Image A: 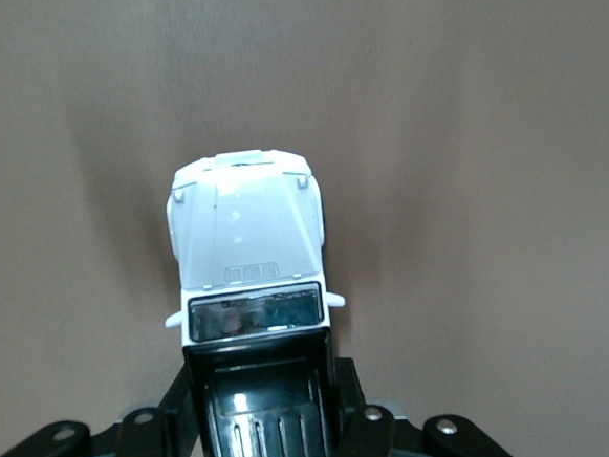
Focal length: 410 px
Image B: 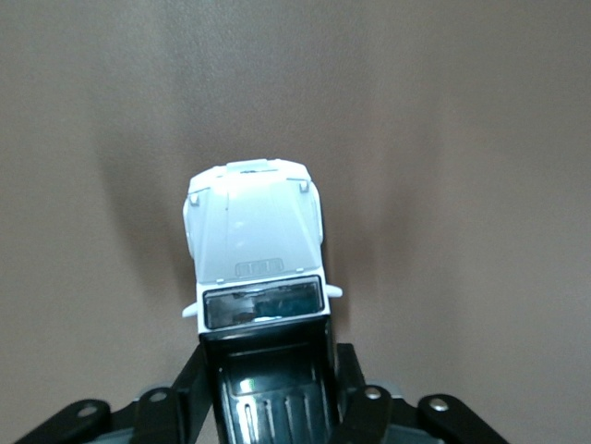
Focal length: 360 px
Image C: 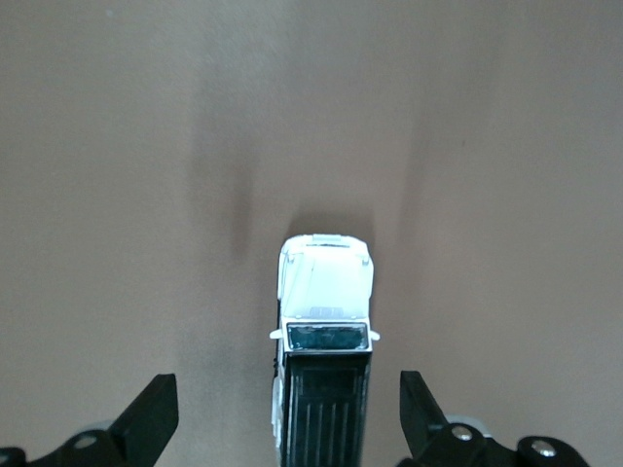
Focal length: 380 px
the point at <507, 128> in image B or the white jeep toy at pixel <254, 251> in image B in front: white jeep toy at pixel <254, 251> in image B
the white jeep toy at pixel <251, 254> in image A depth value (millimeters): 128
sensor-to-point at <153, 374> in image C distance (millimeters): 229
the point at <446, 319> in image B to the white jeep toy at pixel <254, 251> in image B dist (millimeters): 108
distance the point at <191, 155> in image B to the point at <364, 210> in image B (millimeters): 79
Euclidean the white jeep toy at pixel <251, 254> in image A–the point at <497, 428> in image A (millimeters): 155
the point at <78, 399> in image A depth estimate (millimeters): 167
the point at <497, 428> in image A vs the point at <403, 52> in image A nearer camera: point at <403, 52> in image A
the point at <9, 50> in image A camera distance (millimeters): 136
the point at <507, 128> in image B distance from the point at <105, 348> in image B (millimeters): 210
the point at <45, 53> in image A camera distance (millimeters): 137
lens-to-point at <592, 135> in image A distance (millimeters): 169
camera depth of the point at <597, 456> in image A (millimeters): 206
